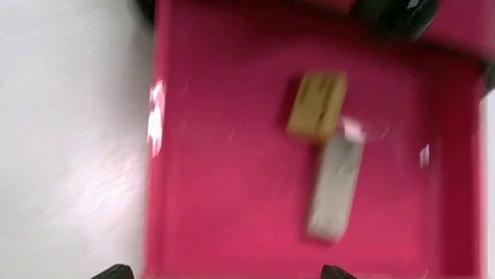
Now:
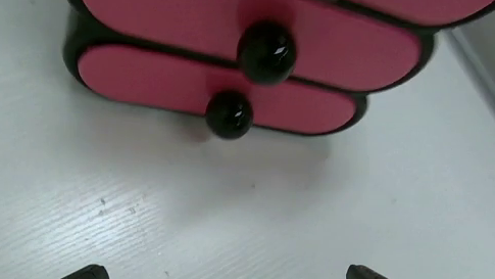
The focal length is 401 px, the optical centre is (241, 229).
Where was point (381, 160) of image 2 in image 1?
out of view
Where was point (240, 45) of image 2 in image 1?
out of view
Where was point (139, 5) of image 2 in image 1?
out of view
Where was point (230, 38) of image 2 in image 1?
out of view
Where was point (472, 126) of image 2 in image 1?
out of view
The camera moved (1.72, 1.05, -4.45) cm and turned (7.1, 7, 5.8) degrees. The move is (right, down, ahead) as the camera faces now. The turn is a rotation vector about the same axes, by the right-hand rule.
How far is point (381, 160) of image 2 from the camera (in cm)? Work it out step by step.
Same point in image 1: out of view, so can't triangulate
Depth by eye ≈ 33.8 cm
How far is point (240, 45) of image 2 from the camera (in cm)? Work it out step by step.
Same point in image 1: out of view, so can't triangulate
Depth by eye ≈ 19.1 cm
